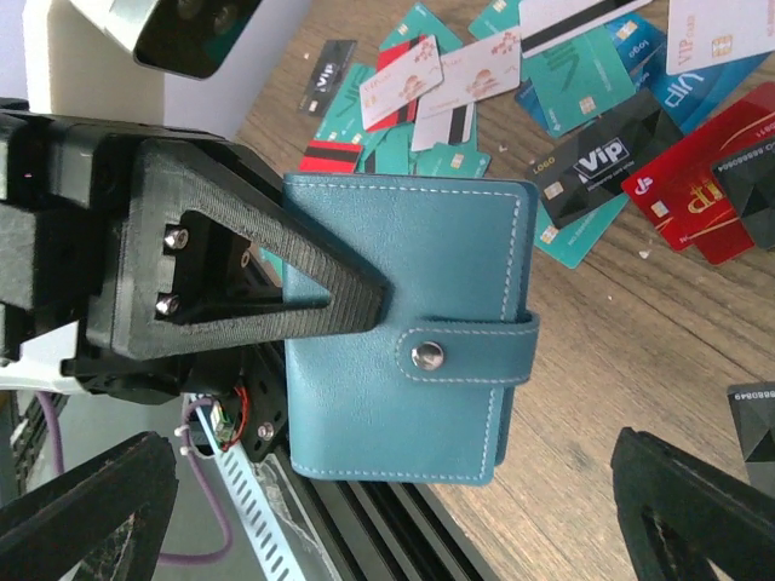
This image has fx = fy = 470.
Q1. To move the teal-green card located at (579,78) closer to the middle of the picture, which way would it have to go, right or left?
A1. Left.

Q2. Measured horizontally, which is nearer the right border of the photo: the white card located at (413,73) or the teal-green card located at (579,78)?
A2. The teal-green card.

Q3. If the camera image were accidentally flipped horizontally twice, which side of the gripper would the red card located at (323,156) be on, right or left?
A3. Left.

